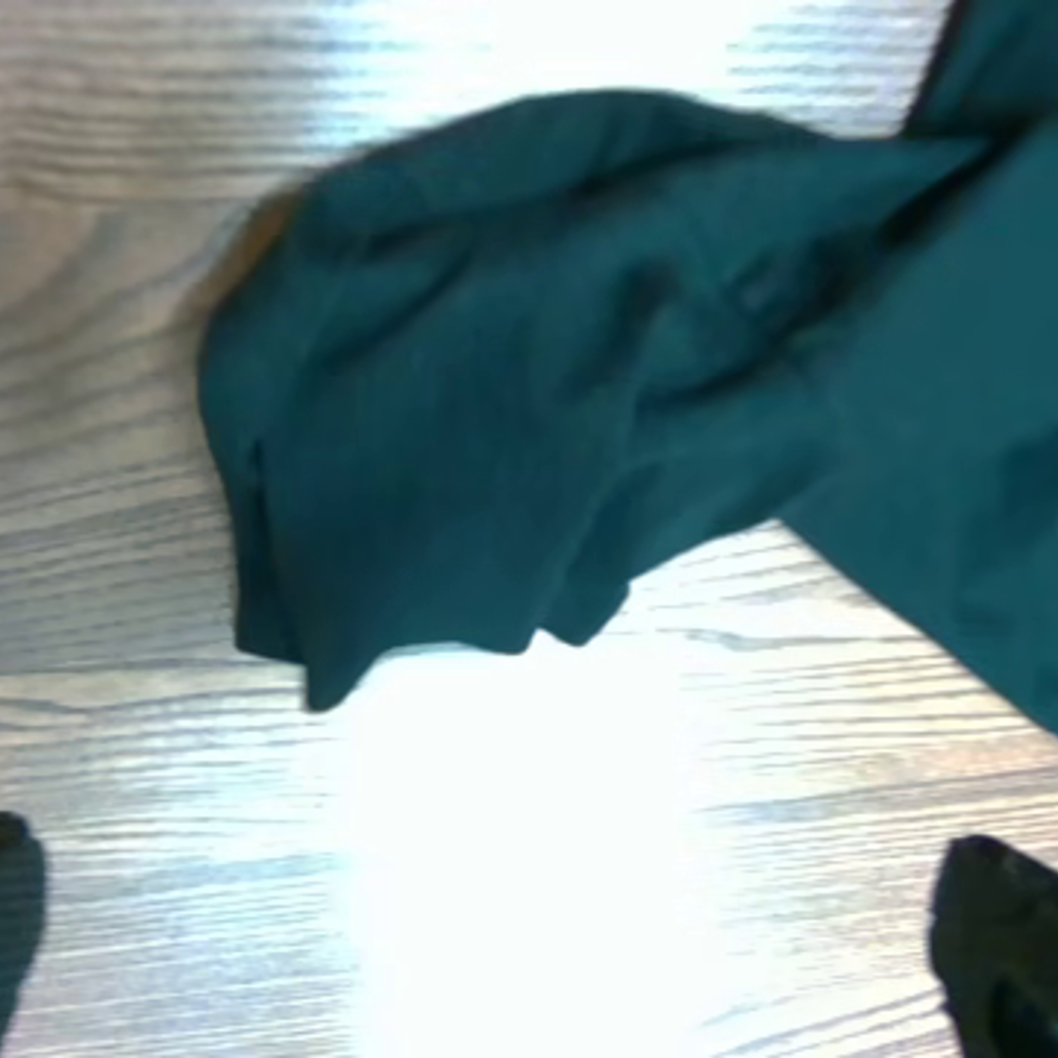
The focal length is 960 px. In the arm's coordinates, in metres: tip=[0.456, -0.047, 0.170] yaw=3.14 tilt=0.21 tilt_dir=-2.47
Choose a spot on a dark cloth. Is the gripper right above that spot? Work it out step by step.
Dark cloth: pixel (1015, 342)
Going straight down, the gripper lands at: (386, 457)
Offset right in the image ≈ 0.179 m
Offset up in the image ≈ 0.027 m
Image right, in the arm's axes = (cos(yaw), sin(yaw)) = (cos(3.14), sin(3.14)) = (-1.000, 0.002)
Image up, in the arm's axes = (-sin(yaw), cos(yaw)) = (-0.002, -1.000)
Move = offset right × image right + offset up × image up = 0.179 × (-1.000, 0.002) + 0.027 × (-0.002, -1.000) = (-0.179, -0.027) m
Goal = tip + move = (0.456, -0.047) + (-0.179, -0.027) = (0.277, -0.074) m
Length of the move = √((-0.179)² + (-0.027)²) = 0.181 m
Lined up (within 0.02 m)? 0.181 ≥ 0.02, so no
